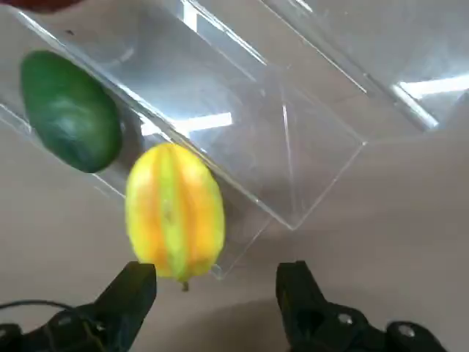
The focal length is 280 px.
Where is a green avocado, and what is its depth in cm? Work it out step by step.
Pixel: (69, 110)
Edge pixels: (24, 57), (111, 162)
Span in the image = √((111 − 24)² + (162 − 57)²) = 136 px
Real span ≈ 9.4 cm
Depth = focal length × real span / span in the image = 280 × 9.4 / 136 = 19.4 cm
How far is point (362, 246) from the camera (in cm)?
29.5
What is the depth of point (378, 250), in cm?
29.6
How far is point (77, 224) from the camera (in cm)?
27.8
